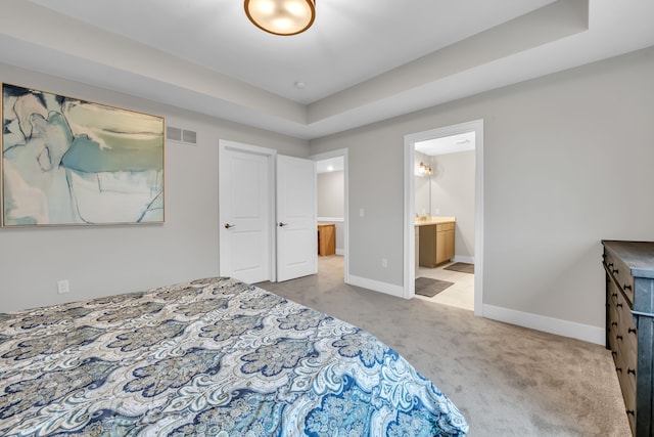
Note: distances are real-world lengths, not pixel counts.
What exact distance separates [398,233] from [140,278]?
3022 millimetres

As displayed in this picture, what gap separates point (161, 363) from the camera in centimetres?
95

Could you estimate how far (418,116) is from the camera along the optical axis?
330 cm

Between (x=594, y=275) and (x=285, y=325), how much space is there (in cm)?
262

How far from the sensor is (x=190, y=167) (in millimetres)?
3283

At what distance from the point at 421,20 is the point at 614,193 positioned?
6.74 feet

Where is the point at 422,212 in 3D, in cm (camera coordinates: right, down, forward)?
(215, -14, 614)

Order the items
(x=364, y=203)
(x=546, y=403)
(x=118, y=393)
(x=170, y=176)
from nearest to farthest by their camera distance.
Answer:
1. (x=118, y=393)
2. (x=546, y=403)
3. (x=170, y=176)
4. (x=364, y=203)

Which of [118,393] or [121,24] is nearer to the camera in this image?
[118,393]

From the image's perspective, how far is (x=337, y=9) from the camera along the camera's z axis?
2.03 m

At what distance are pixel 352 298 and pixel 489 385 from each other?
186cm

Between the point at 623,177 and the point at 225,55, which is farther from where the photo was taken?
the point at 225,55

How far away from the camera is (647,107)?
205 cm

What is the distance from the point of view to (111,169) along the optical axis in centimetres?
268

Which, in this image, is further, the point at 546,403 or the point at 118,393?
the point at 546,403

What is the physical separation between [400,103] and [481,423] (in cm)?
288

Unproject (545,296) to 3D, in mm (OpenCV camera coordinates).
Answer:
(1994, 710, 2494)

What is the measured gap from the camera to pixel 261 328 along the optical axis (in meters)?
1.24

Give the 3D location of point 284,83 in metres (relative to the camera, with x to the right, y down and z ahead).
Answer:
(-0.50, -1.58, 3.19)

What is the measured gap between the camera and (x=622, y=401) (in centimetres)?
158

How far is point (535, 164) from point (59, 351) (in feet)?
11.3

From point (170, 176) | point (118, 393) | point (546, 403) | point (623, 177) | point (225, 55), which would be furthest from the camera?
point (170, 176)

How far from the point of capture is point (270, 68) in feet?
9.37
